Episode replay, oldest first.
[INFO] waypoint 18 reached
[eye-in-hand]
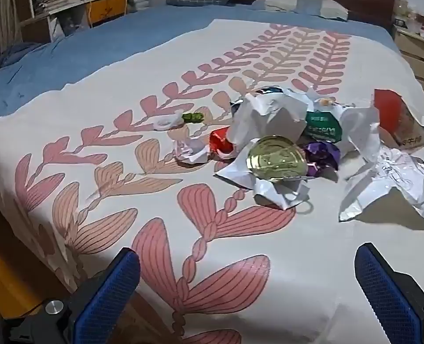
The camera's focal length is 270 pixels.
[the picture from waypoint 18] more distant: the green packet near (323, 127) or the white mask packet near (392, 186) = the green packet
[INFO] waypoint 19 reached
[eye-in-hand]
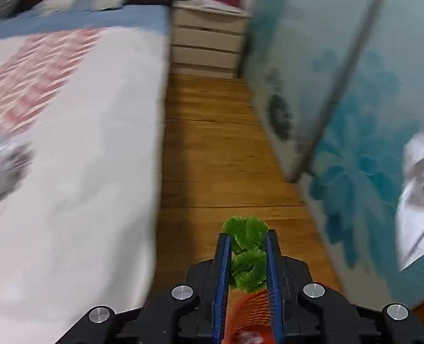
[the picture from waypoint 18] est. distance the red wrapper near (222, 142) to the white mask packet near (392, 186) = 191 mm
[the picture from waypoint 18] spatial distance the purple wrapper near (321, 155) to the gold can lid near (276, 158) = 48 mm
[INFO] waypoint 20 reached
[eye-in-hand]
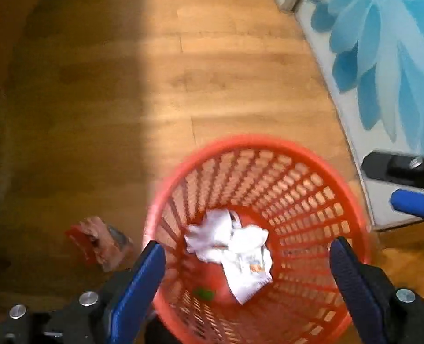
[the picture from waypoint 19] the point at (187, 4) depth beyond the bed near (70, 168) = 1159 mm
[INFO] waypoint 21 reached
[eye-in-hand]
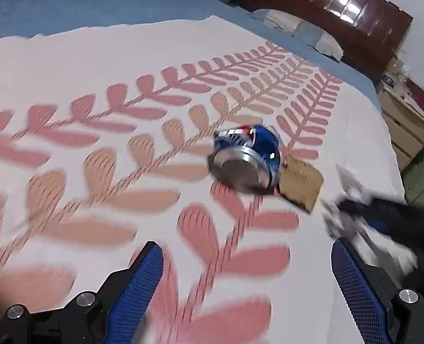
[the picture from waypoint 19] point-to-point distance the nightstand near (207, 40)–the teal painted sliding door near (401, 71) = 1365 mm
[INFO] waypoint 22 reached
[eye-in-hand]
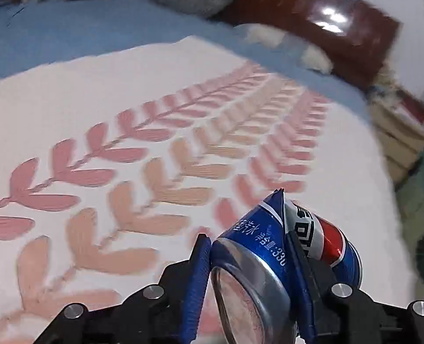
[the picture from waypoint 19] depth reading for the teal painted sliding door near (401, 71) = 584 mm
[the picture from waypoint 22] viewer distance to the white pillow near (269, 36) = 1506 mm
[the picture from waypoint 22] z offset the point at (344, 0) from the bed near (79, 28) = 635 mm
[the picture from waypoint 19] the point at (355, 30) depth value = 752 mm
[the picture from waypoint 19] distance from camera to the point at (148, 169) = 422 mm
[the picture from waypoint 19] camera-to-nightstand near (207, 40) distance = 1674 mm
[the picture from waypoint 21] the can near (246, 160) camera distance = 298 mm
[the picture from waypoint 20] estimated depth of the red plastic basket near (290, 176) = 359 mm
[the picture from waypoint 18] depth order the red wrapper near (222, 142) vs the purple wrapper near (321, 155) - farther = the red wrapper
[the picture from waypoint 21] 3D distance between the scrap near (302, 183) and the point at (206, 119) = 175 mm
